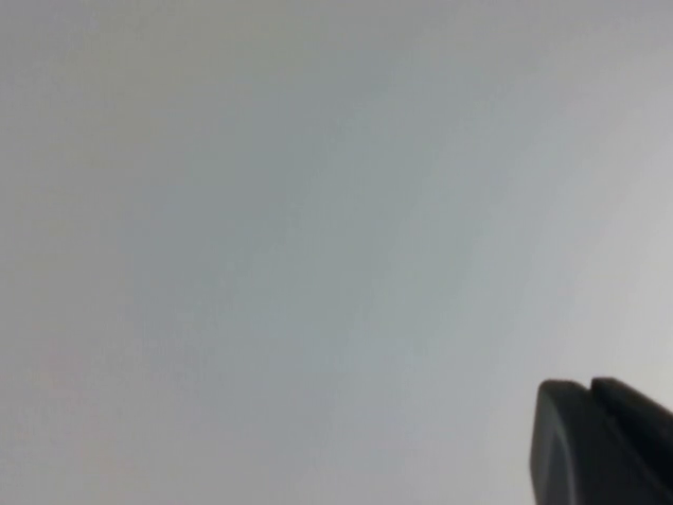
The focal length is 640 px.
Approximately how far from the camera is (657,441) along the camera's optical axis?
8.8 centimetres

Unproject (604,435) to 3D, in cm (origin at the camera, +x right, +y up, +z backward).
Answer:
(3.7, -2.5, -8.9)

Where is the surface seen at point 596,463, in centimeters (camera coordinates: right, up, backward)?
(3.3, -2.7, -8.2)

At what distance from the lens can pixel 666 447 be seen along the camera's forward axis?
8.7 centimetres

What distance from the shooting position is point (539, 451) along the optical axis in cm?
11.0

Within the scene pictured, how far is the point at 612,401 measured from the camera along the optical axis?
99 mm

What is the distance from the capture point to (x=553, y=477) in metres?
0.10

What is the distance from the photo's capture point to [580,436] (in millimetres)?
89

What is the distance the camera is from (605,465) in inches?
3.20

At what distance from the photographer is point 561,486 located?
95 millimetres

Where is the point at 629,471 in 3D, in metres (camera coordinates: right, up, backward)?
(0.036, -0.027, -0.080)

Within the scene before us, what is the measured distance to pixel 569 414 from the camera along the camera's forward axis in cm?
9.6
